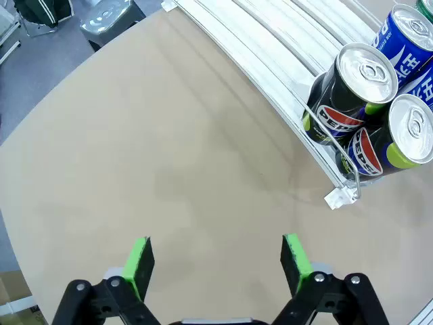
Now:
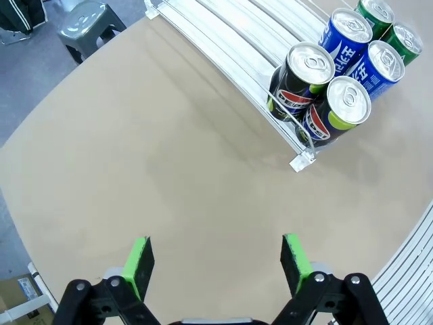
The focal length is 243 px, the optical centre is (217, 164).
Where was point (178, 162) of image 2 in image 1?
[186, 185]
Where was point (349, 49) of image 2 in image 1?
[413, 57]
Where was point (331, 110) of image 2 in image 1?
[392, 141]
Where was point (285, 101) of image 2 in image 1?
[329, 120]
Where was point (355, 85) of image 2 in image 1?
[422, 109]
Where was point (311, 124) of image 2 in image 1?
[360, 155]
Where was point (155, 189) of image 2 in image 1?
[156, 216]
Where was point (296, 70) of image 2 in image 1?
[348, 80]
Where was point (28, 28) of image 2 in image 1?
[53, 22]
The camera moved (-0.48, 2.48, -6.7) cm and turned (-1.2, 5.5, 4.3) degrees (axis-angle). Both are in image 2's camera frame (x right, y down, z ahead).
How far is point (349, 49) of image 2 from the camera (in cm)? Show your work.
Match in image 1: (413, 57)
Lens distortion: too large to triangulate
Depth by eye: about 21.9 cm
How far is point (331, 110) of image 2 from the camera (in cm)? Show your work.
Match in image 1: (392, 141)
Lens distortion: too large to triangulate
Depth by eye: about 21.3 cm
